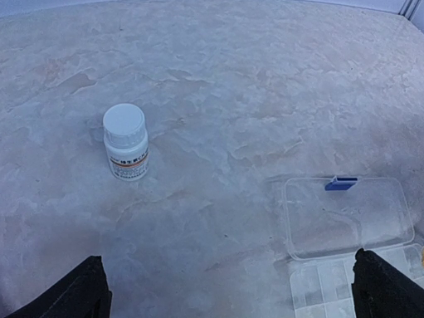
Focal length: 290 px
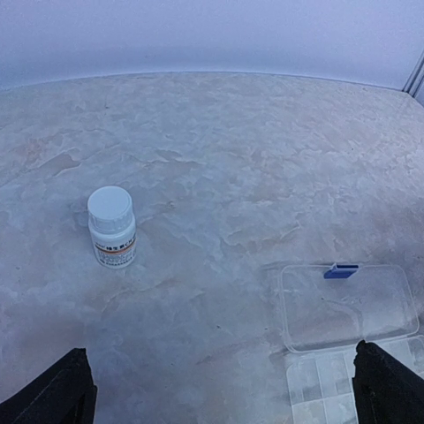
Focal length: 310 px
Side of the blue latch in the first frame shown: right.
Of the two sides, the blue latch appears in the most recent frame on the right.
